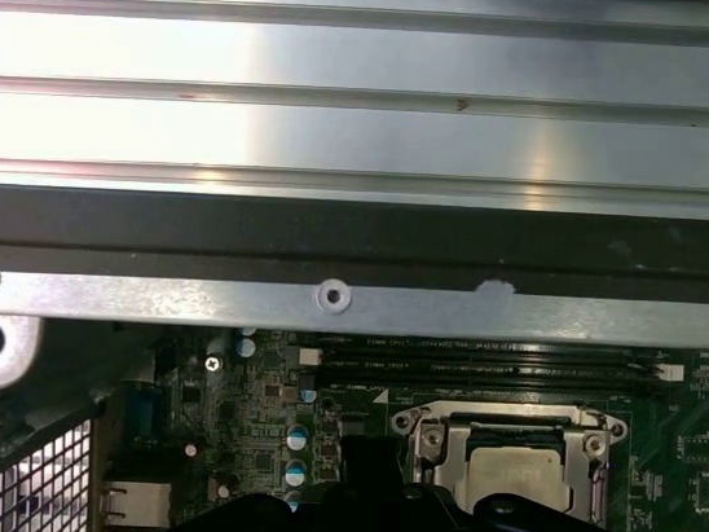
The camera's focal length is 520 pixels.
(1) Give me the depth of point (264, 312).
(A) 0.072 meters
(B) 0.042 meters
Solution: A
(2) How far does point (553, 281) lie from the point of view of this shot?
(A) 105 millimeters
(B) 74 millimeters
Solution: B
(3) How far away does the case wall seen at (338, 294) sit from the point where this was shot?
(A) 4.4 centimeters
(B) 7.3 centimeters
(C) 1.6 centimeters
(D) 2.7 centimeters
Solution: B
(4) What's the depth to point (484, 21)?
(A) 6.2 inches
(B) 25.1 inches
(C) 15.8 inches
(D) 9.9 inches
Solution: D
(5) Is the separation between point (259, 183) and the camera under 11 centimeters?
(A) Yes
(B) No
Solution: B
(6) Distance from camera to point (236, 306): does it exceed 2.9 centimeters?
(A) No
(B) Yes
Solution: B
